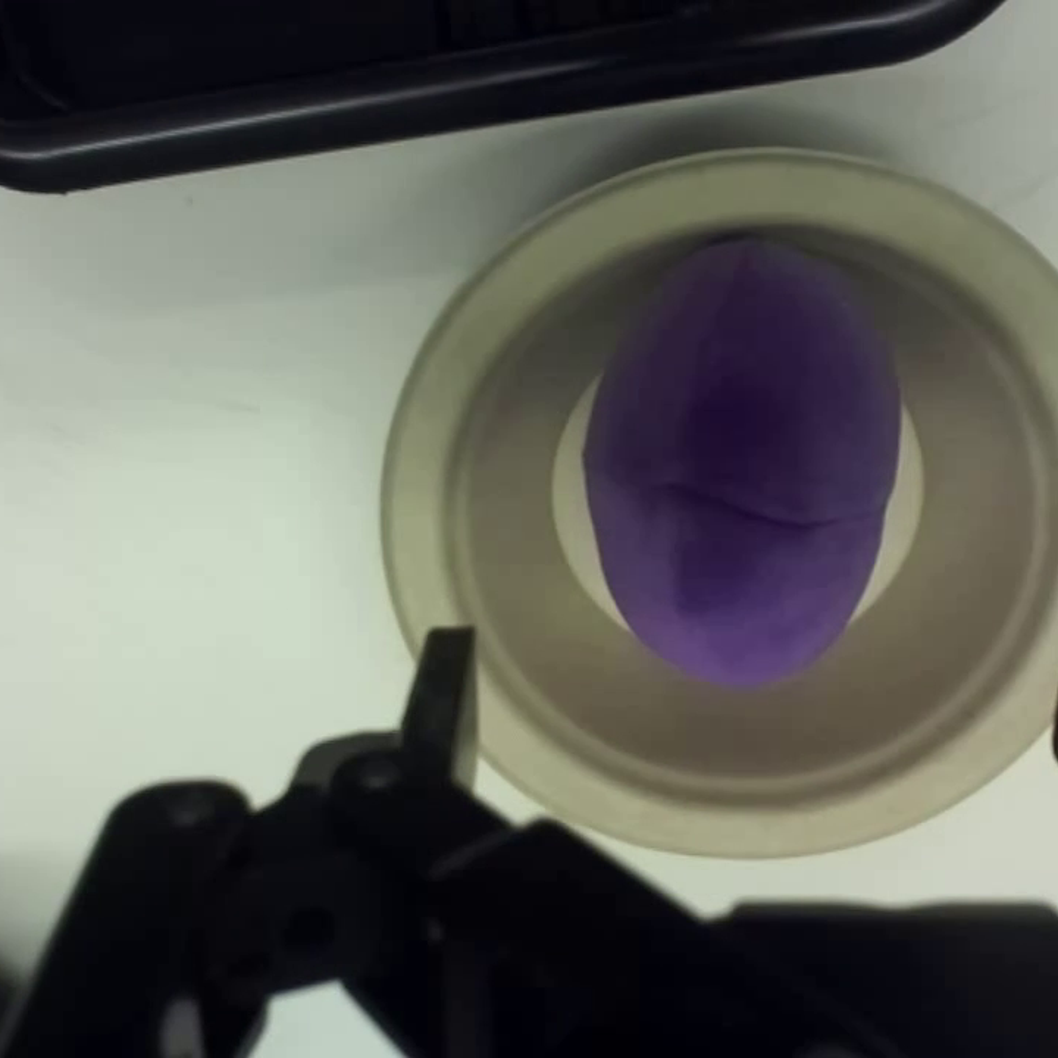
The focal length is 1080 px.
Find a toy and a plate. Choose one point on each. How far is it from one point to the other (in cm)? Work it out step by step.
Toy: at (742, 456), depth ≈ 18.9 cm
Plate: at (428, 484), depth ≈ 24.3 cm
Difference in the image plane ≈ 6.1 cm
Depth difference = 24.3 − 18.9 = 5.4 cm
Distance = √(difference in the image plane² + depth difference²) = √(6.1² + 5.4²) = 8.1 cm
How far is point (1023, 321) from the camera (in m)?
0.218
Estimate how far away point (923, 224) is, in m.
0.214
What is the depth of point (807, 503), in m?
0.190
